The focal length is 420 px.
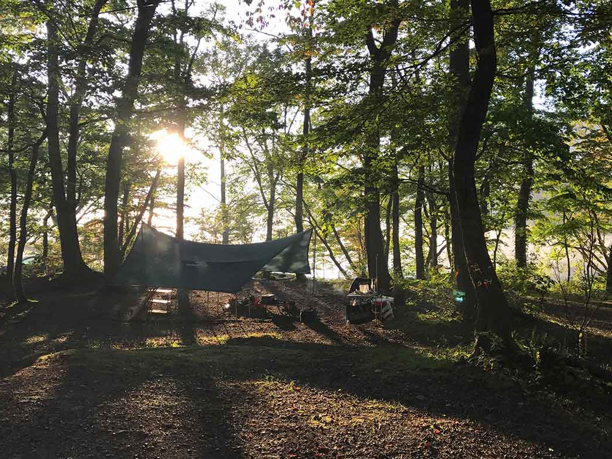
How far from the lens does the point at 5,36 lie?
7.88 m

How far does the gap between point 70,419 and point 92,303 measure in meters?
6.97

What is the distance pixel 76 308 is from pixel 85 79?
482cm

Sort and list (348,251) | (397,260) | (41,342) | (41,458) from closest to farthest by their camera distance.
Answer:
(41,458) < (41,342) < (397,260) < (348,251)

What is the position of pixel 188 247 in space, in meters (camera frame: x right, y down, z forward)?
(-2.84, 0.43, 10.25)

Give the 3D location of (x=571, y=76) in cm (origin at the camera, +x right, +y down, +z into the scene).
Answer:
(336, -193, 522)

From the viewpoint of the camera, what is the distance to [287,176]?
16.1 m

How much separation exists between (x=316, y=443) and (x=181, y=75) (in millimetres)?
10217

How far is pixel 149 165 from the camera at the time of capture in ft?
54.4

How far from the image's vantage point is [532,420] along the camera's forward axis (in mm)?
3276

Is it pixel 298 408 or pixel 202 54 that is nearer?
pixel 298 408

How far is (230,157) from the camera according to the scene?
440 inches

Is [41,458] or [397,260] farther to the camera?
[397,260]

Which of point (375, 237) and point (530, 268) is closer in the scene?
point (530, 268)

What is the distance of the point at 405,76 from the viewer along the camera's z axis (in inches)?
222

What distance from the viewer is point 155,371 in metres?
4.79

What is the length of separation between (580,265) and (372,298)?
12.7 ft

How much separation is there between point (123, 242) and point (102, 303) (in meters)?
13.2

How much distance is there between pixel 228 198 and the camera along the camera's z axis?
2387 cm

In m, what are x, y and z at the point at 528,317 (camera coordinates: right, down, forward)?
(2.48, 0.98, 4.61)

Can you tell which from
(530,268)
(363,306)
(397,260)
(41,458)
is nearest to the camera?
(41,458)

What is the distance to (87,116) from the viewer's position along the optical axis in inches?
426

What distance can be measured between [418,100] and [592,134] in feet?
25.3
